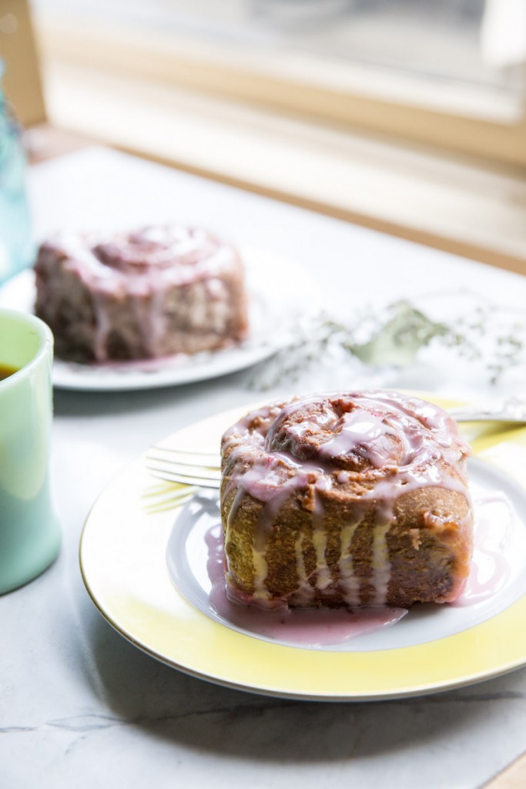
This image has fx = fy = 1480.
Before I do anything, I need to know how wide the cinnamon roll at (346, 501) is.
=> Approx. 8.2 cm.
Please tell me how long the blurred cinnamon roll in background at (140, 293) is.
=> Approx. 9.6 cm.
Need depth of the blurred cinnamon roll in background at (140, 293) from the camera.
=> Approx. 66.5 cm.
